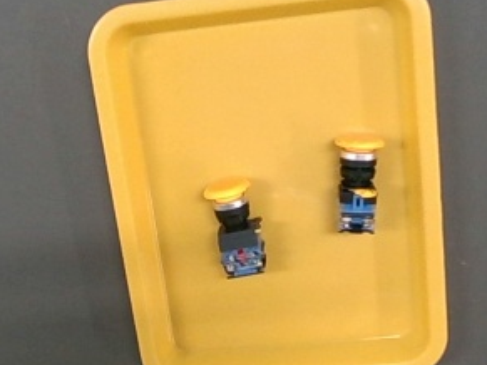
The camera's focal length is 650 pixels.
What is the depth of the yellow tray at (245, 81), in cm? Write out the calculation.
Real span ≈ 26.4 cm
Edge pixels: (113, 198), (436, 171)
Span in pixels = √((436 − 113)² + (198 − 171)²) = 324 px
Depth = focal length × real span / span in pixels = 650 × 26.4 / 324 = 53.0 cm
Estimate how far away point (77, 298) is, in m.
0.60
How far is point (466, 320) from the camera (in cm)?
57.2
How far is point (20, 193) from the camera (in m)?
0.58
